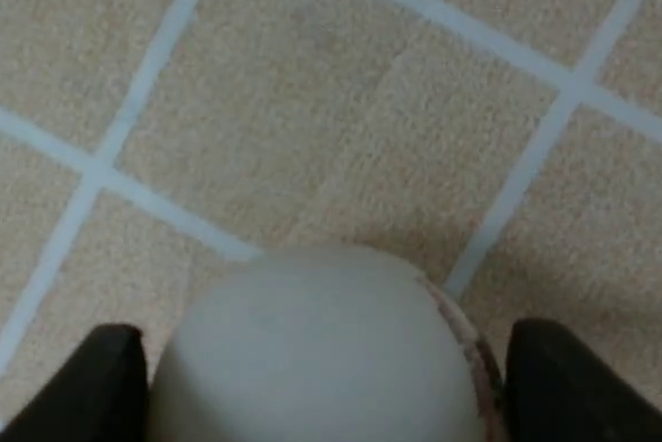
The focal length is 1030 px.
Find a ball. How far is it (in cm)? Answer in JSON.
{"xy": [325, 423], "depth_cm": 9.6}
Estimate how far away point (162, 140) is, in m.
0.133
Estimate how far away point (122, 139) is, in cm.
13.3
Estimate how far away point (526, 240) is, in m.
0.130
